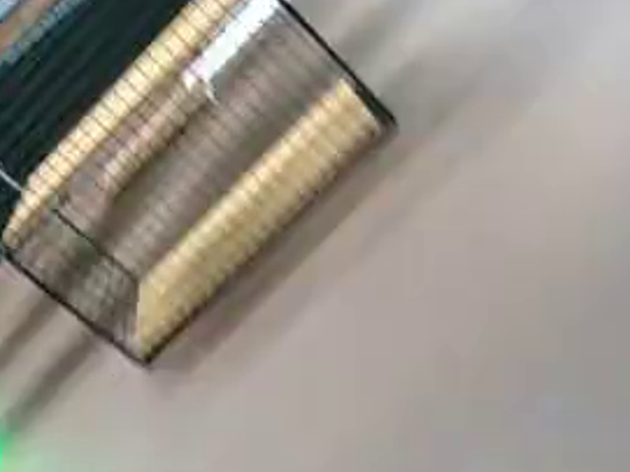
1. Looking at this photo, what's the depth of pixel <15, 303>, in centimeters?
Approximately 146 cm
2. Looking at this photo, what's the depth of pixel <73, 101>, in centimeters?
Approximately 73 cm
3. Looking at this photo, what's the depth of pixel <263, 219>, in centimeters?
Approximately 75 cm
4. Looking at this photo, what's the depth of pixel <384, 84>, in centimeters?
Approximately 81 cm
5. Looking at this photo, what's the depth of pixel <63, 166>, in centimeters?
Approximately 74 cm
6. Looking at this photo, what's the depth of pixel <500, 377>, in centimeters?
Approximately 40 cm
